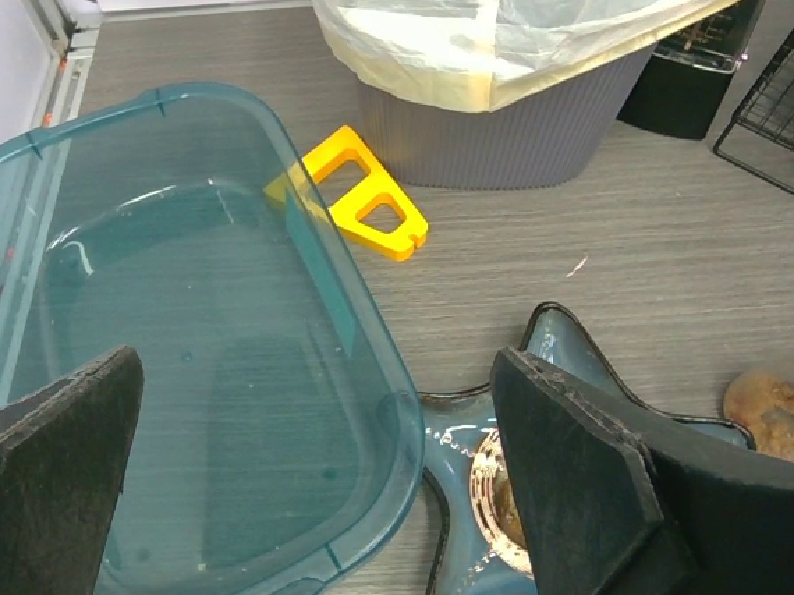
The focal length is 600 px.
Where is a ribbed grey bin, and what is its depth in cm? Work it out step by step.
Pixel: (516, 147)
Endpoints: (369, 146), (617, 114)
Size in the image = √((617 − 369)² + (146 − 114)²) = 250 px
True size ≈ 18.6 cm
Distance from the camera = focal length × true size / size in the image = 600 × 18.6 / 250 = 44.6 cm
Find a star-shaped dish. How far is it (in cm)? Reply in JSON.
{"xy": [482, 588], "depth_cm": 33.7}
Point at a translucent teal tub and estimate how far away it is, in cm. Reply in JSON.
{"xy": [117, 243], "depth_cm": 49.6}
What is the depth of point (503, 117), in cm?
41.7
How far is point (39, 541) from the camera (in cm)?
9.4
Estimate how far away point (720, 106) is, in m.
0.520
